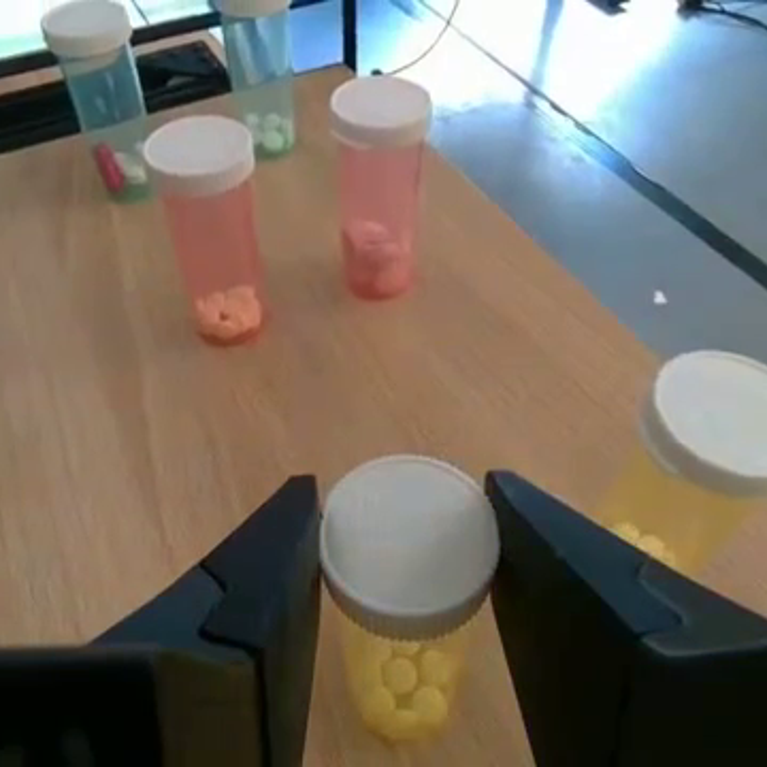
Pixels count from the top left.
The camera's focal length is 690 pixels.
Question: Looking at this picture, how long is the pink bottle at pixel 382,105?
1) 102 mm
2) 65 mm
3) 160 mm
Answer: 2

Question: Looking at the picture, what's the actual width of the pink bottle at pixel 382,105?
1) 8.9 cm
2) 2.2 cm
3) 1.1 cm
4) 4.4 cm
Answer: 2

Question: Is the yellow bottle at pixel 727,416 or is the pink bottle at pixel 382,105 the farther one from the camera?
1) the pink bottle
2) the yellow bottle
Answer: 1

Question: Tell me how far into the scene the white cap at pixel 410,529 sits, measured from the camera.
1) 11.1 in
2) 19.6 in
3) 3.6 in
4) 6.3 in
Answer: 3

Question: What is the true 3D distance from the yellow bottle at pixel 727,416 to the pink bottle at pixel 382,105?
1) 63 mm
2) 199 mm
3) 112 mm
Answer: 3

